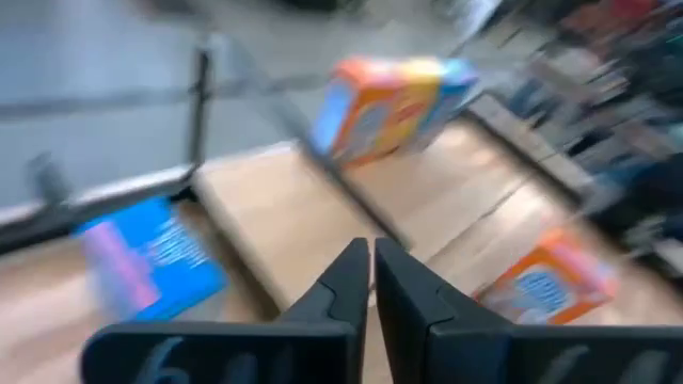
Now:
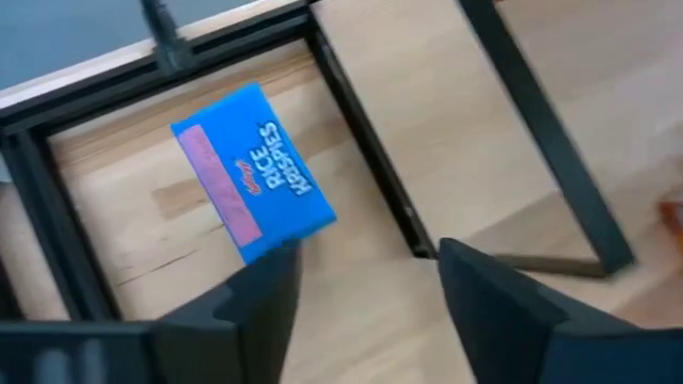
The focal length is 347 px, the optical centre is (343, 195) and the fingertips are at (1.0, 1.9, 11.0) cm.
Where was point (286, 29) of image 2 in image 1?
[168, 195]
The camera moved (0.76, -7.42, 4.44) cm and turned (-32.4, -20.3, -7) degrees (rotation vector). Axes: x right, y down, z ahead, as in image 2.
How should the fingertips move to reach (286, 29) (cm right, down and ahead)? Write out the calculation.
Same point in image 1: (168, 195)
Lens distortion: small
With the camera's turn undone = (168, 195) rotated by (32.4, 20.3, 7) degrees = (302, -31)
Disparity in y = -31 − 29 = -60 px
Pixels from centre = -31 − 195 = -226 px
Depth = (focal length × move down − pixels from centre × move ahead) ÷ disparity = (347 × (-7.42) − (-226) × 4.44) ÷ (-60) = (-2574.74 − (-1003.44)) ÷ (-60) = -1571.3 ÷ (-60) = 26.2 cm
Right of the camera ≈ -4.4 cm
Down from the camera ≈ -12.7 cm
From the fingertips = (right, down, depth) − fingertips = (-4.4, -12.7, 26.2) − (1.0, 1.9, 11.0) = (-5.4, -14.6, 15.2) cm
If I closed now, would that point be between the fingertips? no
